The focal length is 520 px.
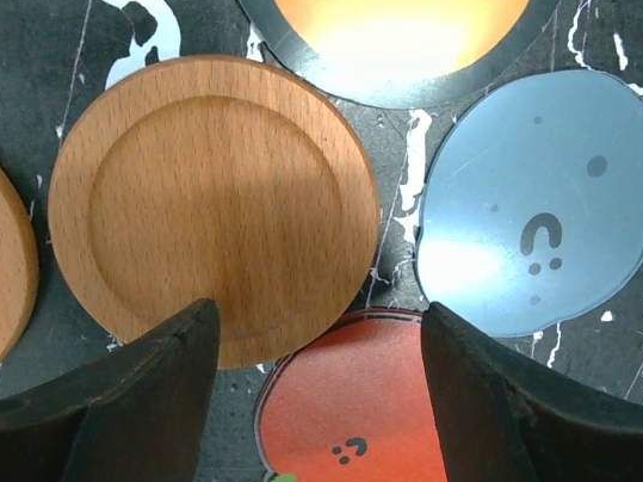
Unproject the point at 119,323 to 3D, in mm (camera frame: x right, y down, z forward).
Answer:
(-57, 24, 147)

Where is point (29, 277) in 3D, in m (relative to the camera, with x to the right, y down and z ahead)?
(-0.080, 0.010, 0.140)

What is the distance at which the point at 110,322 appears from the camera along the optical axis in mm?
146

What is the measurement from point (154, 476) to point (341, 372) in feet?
0.275

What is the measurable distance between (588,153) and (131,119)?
0.445 ft

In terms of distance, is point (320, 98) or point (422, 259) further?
point (422, 259)

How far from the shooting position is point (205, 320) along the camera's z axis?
133 mm

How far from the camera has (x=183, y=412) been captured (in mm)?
113

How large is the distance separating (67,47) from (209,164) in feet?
0.149

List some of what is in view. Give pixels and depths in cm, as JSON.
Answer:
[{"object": "grey-blue coaster", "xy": [538, 206], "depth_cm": 16.4}, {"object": "red coaster", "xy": [356, 422], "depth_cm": 17.6}, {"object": "light wooden coaster", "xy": [212, 206], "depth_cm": 14.3}]

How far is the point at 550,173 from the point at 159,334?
12.5 cm

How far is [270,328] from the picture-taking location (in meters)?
0.155

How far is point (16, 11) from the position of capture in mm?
127

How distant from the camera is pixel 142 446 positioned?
8.7cm

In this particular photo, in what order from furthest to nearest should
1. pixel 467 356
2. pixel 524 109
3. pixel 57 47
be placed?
pixel 524 109, pixel 57 47, pixel 467 356

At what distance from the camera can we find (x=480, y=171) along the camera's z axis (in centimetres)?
15.7

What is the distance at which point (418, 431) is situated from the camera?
182 mm
